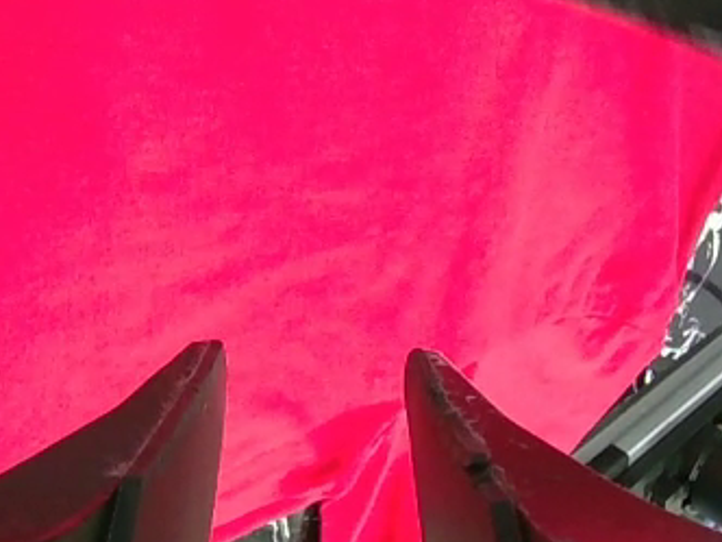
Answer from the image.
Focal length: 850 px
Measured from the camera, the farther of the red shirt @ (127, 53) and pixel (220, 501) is pixel (220, 501).
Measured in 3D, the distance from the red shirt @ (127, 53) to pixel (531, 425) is 26.5 centimetres.
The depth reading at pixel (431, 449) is 11.6 centimetres.
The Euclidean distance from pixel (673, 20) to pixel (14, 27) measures 16.3 centimetres.
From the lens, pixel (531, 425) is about 39.1 centimetres away.
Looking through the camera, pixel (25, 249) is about 19.9 centimetres away.
